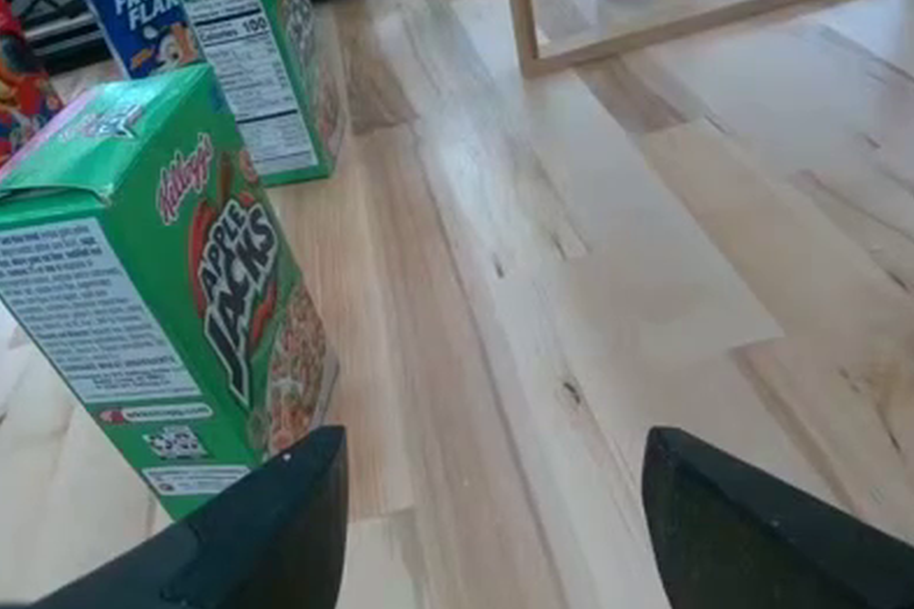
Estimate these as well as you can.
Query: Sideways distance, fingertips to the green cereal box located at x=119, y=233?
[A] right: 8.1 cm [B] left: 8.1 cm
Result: [B]
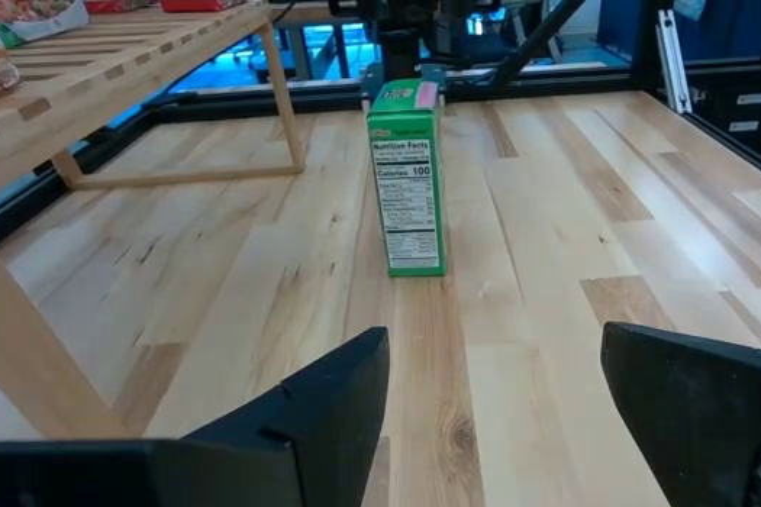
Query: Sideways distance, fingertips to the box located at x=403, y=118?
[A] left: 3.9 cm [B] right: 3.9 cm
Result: [A]
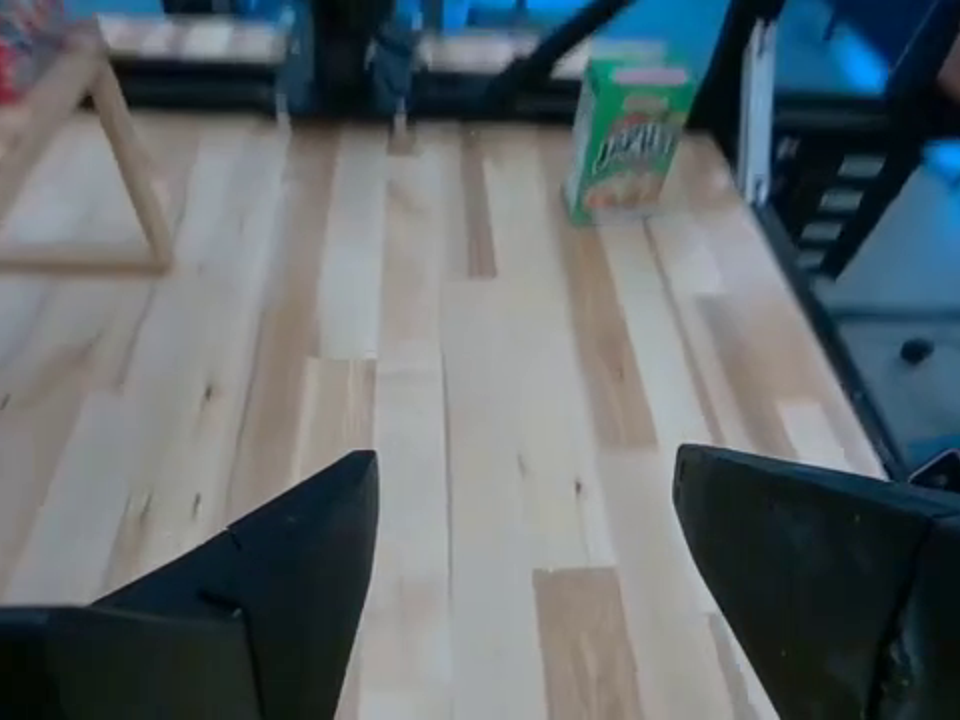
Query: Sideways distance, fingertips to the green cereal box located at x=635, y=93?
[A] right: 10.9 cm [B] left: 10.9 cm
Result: [A]
